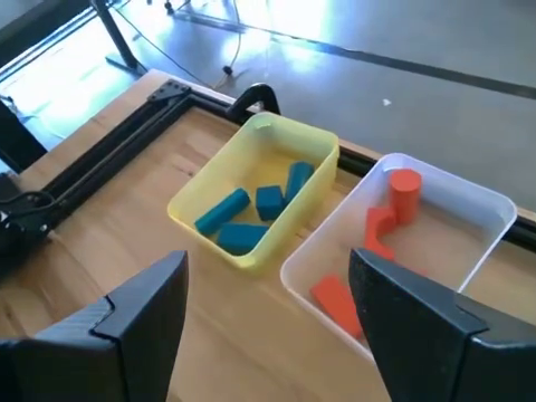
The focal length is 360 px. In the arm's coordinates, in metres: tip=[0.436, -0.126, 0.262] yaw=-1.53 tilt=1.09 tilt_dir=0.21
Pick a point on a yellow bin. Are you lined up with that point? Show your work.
Yellow bin: at (314, 151)
Going straight down, the gripper lands: below the image
Gap right in the image ≈ 0.016 m
Gap up in the image ≈ 0.283 m
Image right, in the arm's axes = (cos(yaw), sin(yaw)) = (cos(-1.53), sin(-1.53)) = (0.041, -0.999)
Image up, in the arm's axes = (-sin(yaw), cos(yaw)) = (0.999, 0.041)
Move = gap right · image right + gap up · image up = 0.016 · (0.041, -0.999) + 0.283 · (0.999, 0.041) = (0.283, -0.004) m
Goal = tip + move = (0.436, -0.126) + (0.283, -0.004) = (0.719, -0.130) m
Distance to move = √(0.283² + (-0.004)²) = 0.283 m
Lined up (within 0.02 m)? 0.283 ≥ 0.02, so no
